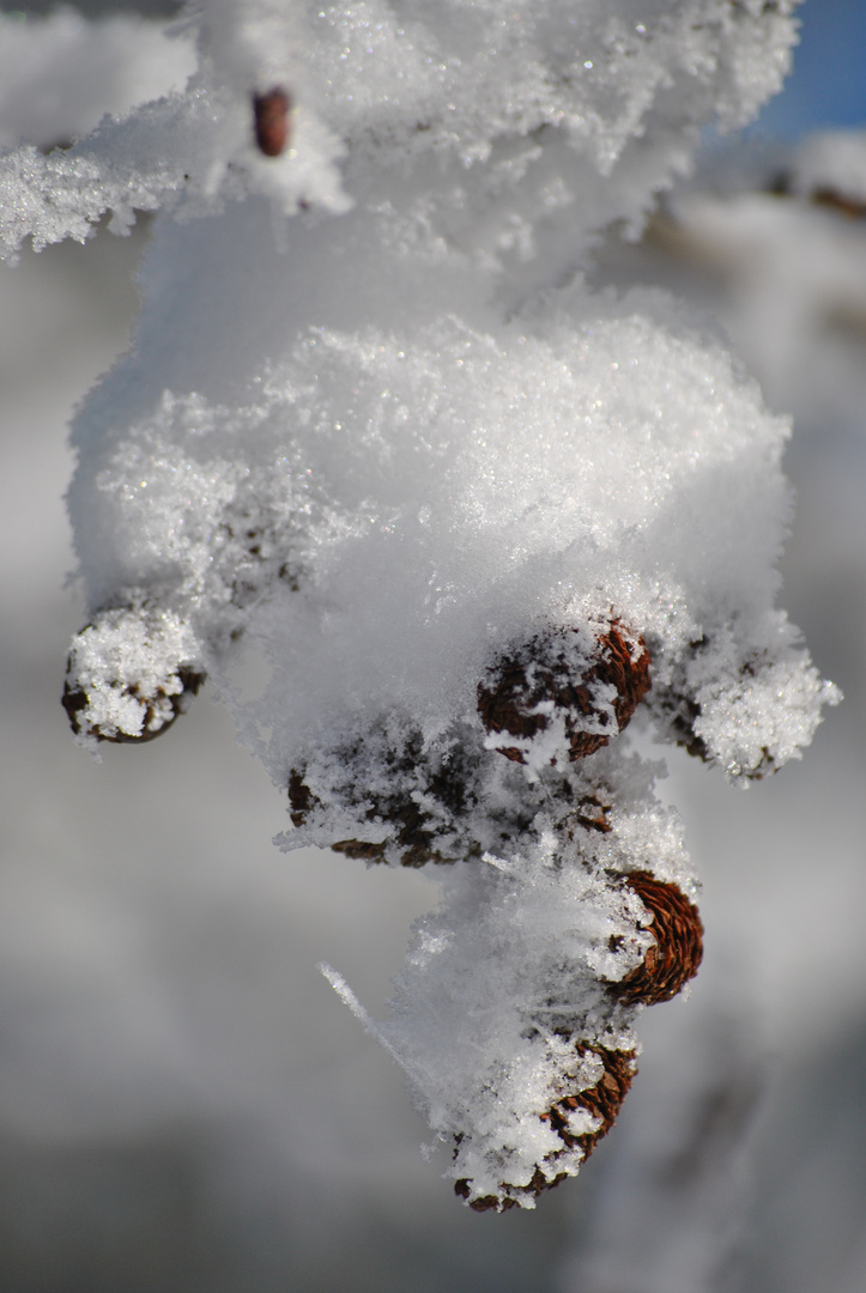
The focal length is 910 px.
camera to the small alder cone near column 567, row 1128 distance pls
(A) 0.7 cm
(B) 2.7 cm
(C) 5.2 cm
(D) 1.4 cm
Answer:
C
